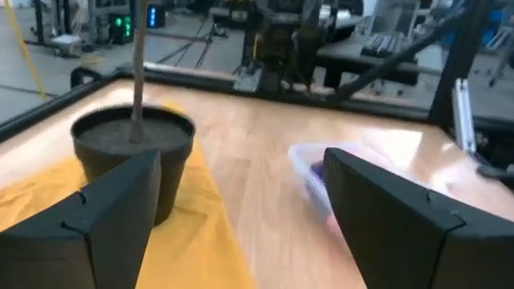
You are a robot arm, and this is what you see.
Operator: Along the approach direction, how far is the black pot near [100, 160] past the fingertips, in metres? Tell me briefly.
Robot: The black pot: 0.151 m.
Operator: Tell me the sideways distance I'd have to cover to line up with the black pot. Give it in metres. Tell me briefly.
Robot: 0.108 m left to line up with the black pot.
